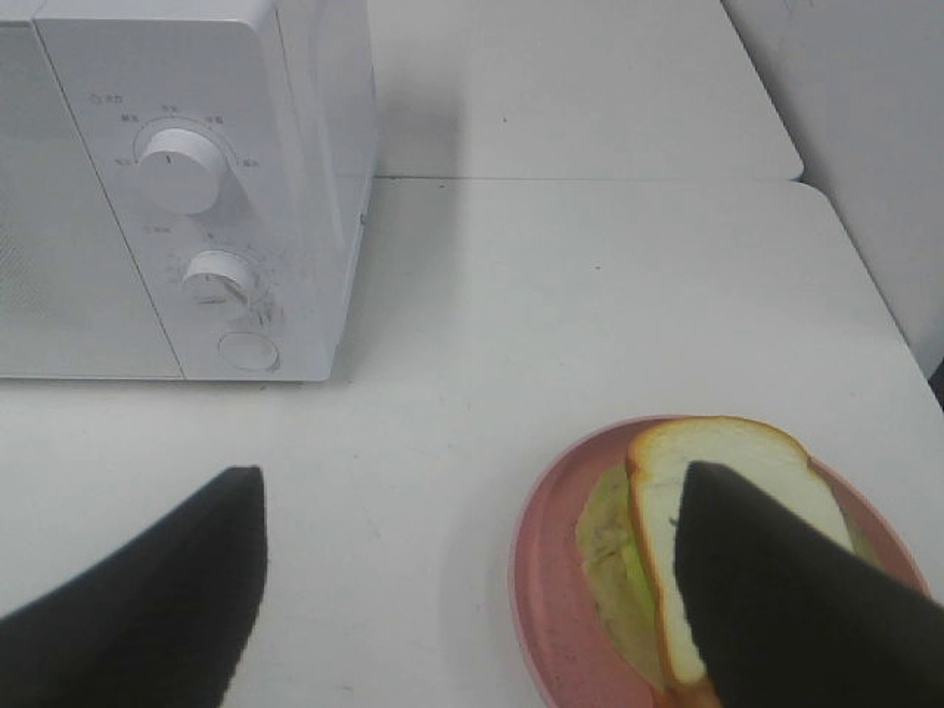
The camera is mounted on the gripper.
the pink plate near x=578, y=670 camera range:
0.36m.
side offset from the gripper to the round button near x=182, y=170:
Left by 0.13m.
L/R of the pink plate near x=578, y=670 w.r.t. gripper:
Right.
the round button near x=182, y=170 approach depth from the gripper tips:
0.24m.
